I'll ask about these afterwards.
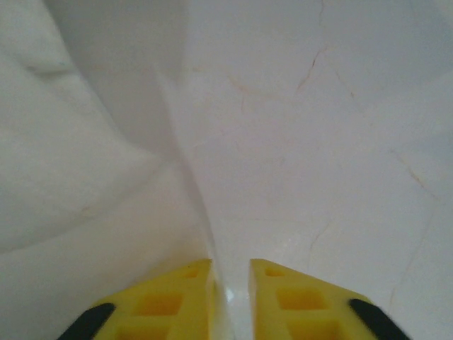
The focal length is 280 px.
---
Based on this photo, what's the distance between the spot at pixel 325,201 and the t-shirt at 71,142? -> 0.124 m.
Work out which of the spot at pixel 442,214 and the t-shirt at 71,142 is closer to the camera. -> The t-shirt at 71,142.
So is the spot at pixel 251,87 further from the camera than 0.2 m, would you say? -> No.
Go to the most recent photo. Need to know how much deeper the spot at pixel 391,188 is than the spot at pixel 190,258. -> 0.058 m.
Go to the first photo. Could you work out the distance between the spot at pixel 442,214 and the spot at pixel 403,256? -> 0.052 m.
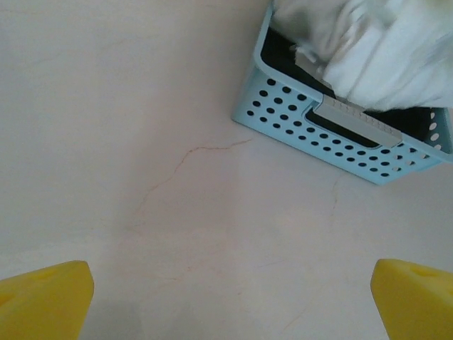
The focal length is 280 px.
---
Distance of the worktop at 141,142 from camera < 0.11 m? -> No.
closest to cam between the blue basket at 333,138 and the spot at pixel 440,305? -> The spot at pixel 440,305.
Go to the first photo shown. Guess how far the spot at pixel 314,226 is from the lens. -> 0.145 m.
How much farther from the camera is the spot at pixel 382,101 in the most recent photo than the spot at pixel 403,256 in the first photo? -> 0.071 m.
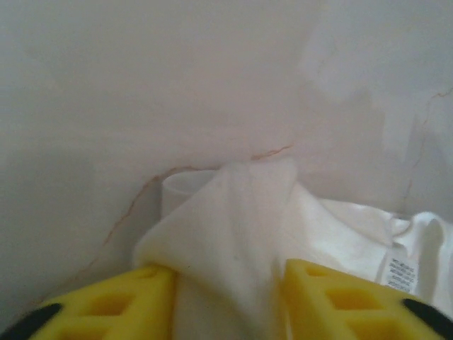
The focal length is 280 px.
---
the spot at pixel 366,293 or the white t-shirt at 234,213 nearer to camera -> The spot at pixel 366,293.
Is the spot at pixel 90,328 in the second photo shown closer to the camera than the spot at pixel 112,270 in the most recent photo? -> No.
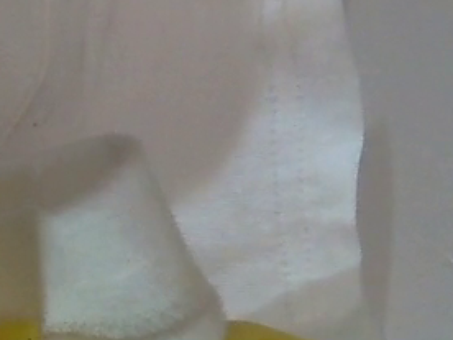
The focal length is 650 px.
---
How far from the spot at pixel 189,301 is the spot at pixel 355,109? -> 0.077 m.
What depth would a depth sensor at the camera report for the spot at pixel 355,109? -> 0.152 m.
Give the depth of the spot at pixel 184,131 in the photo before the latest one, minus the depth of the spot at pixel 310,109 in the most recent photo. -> -0.046 m.
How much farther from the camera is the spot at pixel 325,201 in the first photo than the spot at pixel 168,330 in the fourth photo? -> 0.062 m.
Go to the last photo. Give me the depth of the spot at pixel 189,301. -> 0.090 m.
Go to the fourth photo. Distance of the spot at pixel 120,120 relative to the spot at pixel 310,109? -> 0.045 m.
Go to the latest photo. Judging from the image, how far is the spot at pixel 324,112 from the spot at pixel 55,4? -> 0.065 m.
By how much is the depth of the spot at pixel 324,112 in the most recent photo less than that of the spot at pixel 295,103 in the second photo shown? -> 0.091 m.
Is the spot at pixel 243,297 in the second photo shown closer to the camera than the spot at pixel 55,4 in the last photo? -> No.
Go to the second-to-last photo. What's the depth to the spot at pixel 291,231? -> 0.107 m.
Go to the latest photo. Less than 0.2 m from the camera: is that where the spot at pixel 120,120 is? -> Yes.
